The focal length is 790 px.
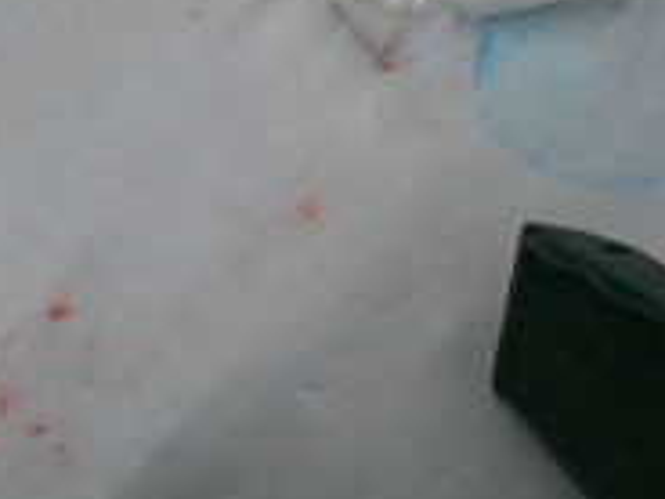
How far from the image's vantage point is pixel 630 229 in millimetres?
117

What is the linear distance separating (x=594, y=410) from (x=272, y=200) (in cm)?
7.1

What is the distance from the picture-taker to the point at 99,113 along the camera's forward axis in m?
0.150

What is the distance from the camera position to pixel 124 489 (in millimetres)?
112

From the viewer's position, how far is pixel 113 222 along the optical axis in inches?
5.38

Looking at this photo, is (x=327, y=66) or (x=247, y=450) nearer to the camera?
(x=247, y=450)

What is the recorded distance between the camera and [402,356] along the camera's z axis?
114mm

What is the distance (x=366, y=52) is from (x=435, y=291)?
0.047 m

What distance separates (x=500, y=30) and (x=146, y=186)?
0.208 feet

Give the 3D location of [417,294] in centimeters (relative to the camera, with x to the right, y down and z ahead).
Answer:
(1.2, 0.7, 11.8)

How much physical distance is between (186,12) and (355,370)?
8.3cm

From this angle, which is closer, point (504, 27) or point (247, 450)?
point (247, 450)

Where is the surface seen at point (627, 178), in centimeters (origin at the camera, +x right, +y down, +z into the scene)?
(4.0, -0.9, 12.1)

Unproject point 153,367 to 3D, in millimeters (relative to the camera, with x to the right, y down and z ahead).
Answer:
(-28, 19, 121)

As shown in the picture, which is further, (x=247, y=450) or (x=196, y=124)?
(x=196, y=124)

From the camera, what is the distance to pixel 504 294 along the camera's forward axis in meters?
0.116

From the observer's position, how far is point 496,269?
118 millimetres

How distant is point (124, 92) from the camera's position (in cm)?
15.1

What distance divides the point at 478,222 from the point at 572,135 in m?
0.019

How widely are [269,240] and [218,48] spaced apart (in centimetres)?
4.4

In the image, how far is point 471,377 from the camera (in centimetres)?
11.1
